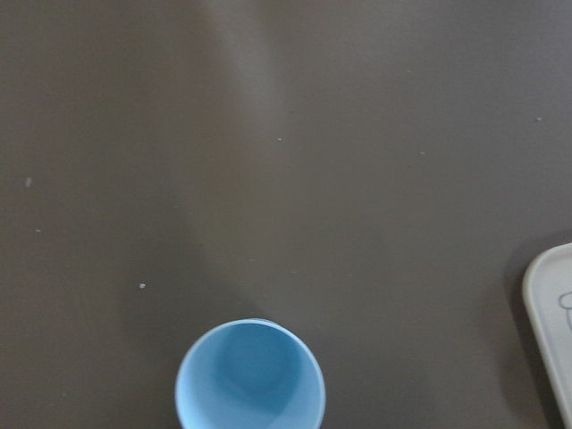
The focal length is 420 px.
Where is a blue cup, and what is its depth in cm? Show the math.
Pixel: (248, 375)
Edges: (178, 374), (321, 374)
Size in pixels = 321 - 178 = 143 px
Actual size ≈ 9.0 cm
Depth = focal length · actual size / size in pixels = 420 · 9.0 / 143 = 26.4 cm
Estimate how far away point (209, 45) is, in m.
0.33
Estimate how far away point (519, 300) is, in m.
0.31
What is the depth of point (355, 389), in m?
0.30
